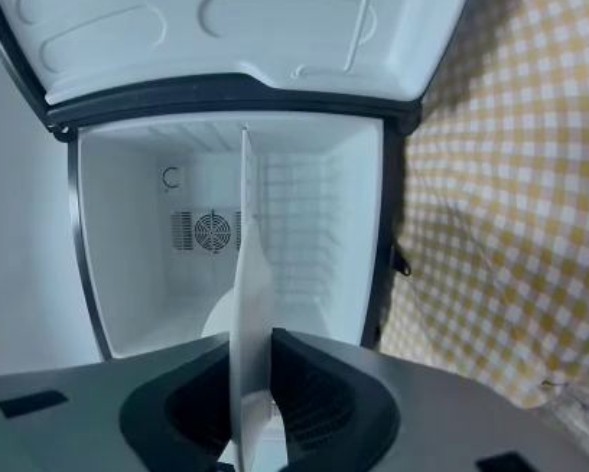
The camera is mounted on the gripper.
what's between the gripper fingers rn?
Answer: a thin white piece, seen edge-on
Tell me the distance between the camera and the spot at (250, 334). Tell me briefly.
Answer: About 3.5 inches from the camera.
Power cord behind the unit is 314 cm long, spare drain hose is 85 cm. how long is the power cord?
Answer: The power cord is 314 cm long.
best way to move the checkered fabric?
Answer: pinch a fold and lift gently
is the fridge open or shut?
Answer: The fridge is open.
